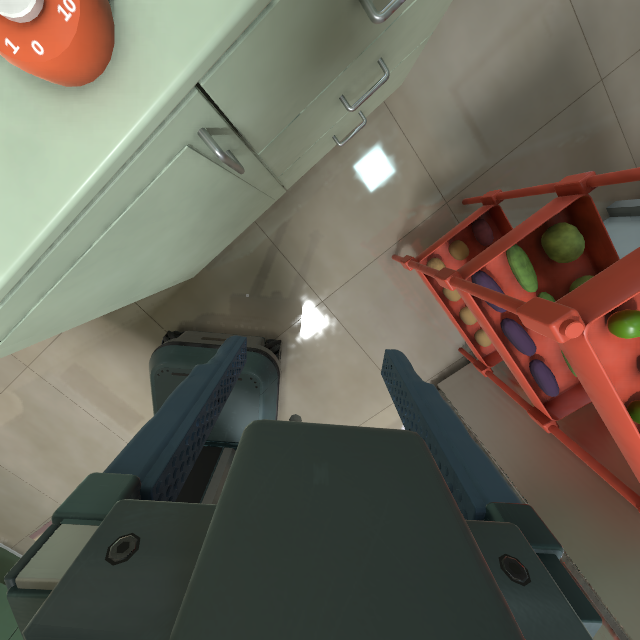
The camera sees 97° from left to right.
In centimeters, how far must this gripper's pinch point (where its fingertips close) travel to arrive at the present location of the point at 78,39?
26.5

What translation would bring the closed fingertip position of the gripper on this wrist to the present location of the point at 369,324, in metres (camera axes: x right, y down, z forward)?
(0.215, -0.002, 1.033)

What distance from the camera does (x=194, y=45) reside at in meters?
0.212

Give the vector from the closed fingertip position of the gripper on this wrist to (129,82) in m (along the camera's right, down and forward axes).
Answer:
(-0.146, -0.207, 0.052)

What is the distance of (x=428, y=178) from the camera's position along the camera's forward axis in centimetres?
102.2

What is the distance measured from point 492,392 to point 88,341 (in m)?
1.655

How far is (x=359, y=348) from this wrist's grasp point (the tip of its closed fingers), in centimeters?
108.8

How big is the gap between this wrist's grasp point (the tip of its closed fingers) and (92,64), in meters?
0.268

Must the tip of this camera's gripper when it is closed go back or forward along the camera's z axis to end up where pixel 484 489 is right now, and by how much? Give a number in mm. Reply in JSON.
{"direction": "back", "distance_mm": 91}

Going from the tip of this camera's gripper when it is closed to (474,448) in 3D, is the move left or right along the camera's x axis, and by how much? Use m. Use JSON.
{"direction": "right", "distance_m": 0.053}

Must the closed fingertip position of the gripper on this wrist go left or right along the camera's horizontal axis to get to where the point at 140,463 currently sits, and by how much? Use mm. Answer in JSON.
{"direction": "left", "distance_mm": 44}

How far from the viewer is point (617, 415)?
410mm

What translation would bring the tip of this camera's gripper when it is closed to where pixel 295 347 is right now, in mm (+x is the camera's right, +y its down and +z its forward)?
(-105, 100, 1063)

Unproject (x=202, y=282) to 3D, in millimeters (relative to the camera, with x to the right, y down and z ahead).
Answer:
(-476, -152, 1134)

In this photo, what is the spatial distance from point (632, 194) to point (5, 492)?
3173 mm

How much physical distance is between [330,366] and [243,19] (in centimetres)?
114.1

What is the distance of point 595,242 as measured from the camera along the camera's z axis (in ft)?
2.097

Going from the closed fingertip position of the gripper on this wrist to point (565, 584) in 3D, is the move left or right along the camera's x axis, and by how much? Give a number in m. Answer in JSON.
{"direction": "right", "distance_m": 0.053}

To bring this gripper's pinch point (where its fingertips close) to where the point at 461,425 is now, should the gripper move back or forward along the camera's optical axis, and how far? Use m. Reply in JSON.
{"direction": "back", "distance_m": 0.064}

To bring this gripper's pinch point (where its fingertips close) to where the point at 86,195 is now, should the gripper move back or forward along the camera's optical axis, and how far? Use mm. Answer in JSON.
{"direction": "forward", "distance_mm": 84}
